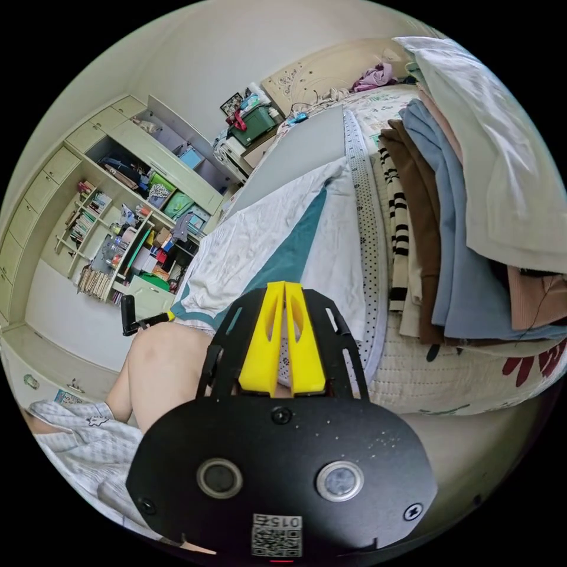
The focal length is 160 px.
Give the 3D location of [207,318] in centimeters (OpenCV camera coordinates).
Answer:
(-22.1, 8.7, 46.2)

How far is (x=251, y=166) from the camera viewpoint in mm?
2402

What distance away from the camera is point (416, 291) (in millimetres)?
193

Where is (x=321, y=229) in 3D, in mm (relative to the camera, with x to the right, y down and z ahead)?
(93, -140, 369)

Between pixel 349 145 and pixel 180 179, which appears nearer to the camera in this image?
pixel 349 145

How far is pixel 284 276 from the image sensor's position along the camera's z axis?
0.353 metres

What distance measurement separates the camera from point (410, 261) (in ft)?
0.721

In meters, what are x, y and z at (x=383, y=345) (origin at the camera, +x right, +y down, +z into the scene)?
(0.150, 0.083, 0.210)

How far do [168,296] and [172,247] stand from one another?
3.098 feet

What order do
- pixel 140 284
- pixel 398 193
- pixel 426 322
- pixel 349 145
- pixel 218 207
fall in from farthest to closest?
1. pixel 218 207
2. pixel 140 284
3. pixel 349 145
4. pixel 398 193
5. pixel 426 322

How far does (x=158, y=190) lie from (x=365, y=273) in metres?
3.862

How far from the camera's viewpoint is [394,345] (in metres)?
0.204

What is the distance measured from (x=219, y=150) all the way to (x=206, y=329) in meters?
3.311

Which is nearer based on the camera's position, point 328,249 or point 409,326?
point 409,326

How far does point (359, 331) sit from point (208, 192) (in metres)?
4.133

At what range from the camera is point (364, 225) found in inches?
12.17

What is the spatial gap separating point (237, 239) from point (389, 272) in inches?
18.68

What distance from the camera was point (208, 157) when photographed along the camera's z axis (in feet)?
9.625

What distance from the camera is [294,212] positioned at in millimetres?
455

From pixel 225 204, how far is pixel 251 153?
110.5cm

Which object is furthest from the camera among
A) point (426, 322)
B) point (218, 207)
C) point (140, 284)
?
point (218, 207)

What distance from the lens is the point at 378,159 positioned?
37.2 centimetres

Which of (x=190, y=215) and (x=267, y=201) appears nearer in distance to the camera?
(x=267, y=201)
